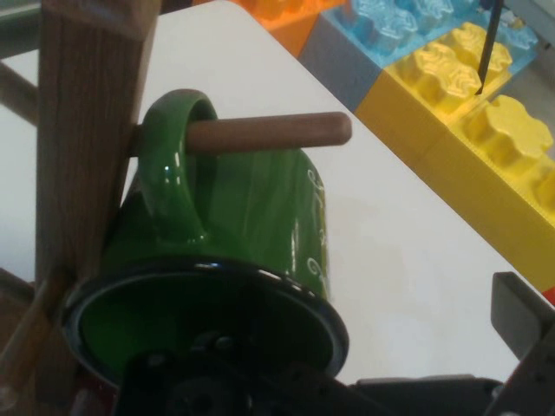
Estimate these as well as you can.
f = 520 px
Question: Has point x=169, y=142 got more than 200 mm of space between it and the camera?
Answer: No

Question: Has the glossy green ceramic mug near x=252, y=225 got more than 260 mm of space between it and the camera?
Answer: No

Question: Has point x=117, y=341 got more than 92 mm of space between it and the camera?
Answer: Yes

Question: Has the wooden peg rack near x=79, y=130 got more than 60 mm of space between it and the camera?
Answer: Yes

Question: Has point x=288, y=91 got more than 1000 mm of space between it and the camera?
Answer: No

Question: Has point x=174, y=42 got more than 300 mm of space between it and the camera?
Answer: Yes

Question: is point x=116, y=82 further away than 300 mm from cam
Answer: No

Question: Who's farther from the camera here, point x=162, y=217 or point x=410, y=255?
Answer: Point x=410, y=255 is the more distant one.

